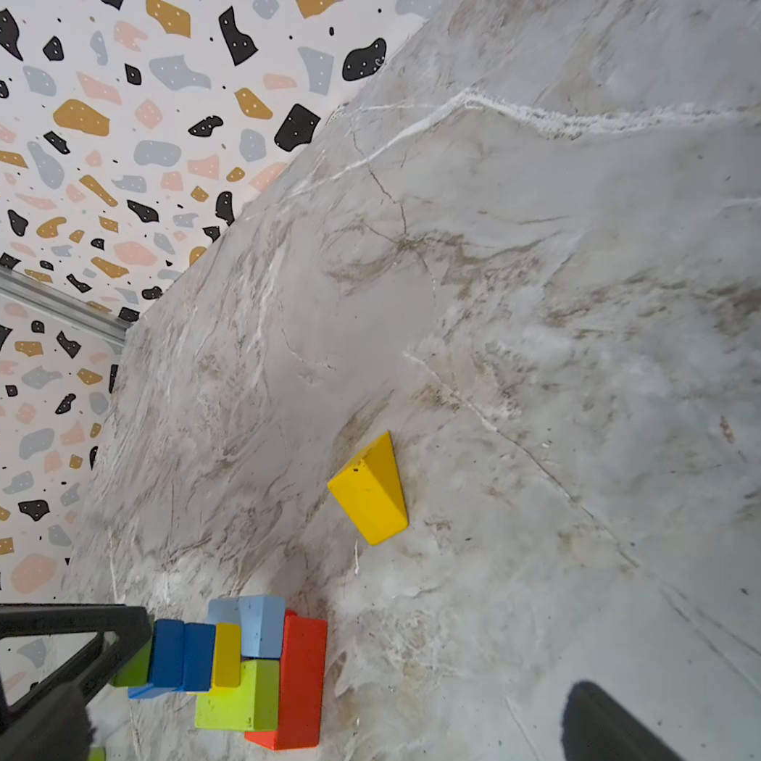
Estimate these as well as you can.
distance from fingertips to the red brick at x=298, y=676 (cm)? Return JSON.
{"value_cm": 18.1}
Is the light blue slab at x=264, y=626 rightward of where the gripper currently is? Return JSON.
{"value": false}
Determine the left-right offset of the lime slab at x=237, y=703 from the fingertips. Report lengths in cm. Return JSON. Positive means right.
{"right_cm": -4.4}
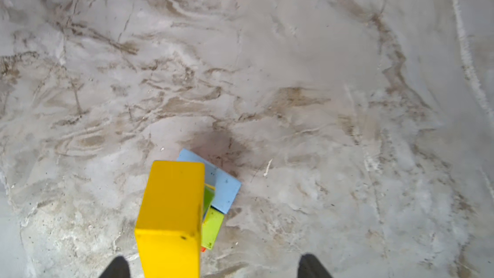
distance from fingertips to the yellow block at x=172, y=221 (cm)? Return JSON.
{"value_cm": 4.7}
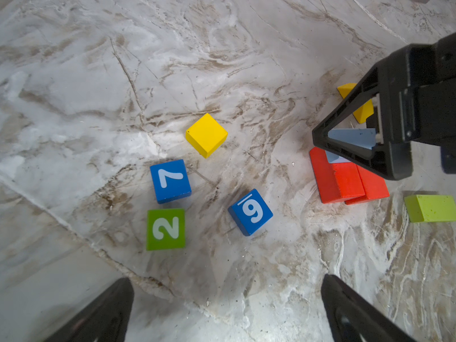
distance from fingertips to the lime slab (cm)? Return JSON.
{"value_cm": 27.8}
